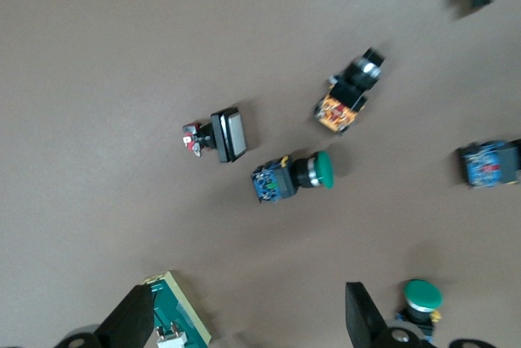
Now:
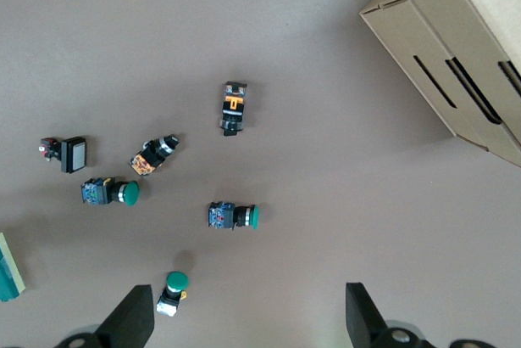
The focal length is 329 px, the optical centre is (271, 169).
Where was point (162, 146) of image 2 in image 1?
[363, 69]
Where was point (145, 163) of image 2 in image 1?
[340, 108]
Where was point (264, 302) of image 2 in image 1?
out of view
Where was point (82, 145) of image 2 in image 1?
[237, 116]
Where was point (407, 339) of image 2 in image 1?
on the gripper
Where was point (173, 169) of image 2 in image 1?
[381, 110]
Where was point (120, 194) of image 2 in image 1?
[312, 173]
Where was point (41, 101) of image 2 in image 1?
[170, 73]
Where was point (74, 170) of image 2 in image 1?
[236, 156]
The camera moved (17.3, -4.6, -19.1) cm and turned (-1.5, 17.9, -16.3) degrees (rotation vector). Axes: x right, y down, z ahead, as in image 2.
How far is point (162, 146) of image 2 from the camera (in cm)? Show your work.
In image 1: (363, 69)
Lens distortion: small
Corrected for the turn = (363, 69) rotated by (1.5, -17.9, 16.3) degrees = (284, 79)
Parallax in x = 284 - 162 = 122 px
Pixels from centre = 284 - 271 = 13 px
Depth = (focal length * move right - pixels from centre * move ahead) / parallax = (329 * 17.3 - 13 * (-19.1)) / 122 = (5691.7 - (-248.3)) / 122 = 5940 / 122 = 48.7 cm
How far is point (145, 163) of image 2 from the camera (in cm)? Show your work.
In image 1: (340, 108)
Lens distortion: small
Corrected for the turn = (340, 108) rotated by (1.5, -17.9, 16.3) degrees = (253, 108)
Parallax in x = 253 - 145 = 108 px
Pixels from centre = 253 - 271 = -18 px
Depth = (focal length * move right - pixels from centre * move ahead) / parallax = (329 * 17.3 - (-18) * (-19.1)) / 108 = (5691.7 - 343.8) / 108 = 5347.9 / 108 = 49.5 cm
